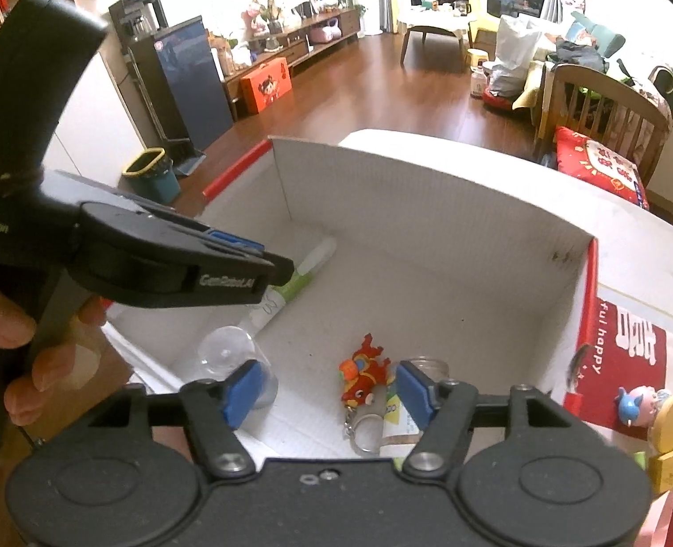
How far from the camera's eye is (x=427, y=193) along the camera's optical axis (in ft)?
0.773

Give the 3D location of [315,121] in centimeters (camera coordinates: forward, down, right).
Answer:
(199.3, -99.1, -13.2)

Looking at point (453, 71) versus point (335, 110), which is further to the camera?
point (453, 71)

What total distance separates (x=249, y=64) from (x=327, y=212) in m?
2.381

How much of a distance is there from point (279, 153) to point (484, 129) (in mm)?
1966

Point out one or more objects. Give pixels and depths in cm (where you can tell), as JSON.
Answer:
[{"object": "yellow wooden toy", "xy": [671, 436]}, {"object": "white cardboard box", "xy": [426, 219], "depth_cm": 25.3}]

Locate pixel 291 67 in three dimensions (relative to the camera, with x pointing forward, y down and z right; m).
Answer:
(2.501, -1.829, -0.389)

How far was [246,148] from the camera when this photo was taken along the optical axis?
73.80 inches

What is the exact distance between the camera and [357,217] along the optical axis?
0.968ft

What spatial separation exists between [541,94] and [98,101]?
7.399ft

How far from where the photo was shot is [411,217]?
0.857 ft

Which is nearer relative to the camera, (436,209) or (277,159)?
(436,209)

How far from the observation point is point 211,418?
0.070m

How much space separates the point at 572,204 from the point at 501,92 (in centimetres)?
204.2

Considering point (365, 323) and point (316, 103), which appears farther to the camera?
point (316, 103)

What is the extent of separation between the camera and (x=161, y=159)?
4.766 feet

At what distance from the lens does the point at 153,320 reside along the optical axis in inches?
8.86

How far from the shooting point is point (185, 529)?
3.6cm
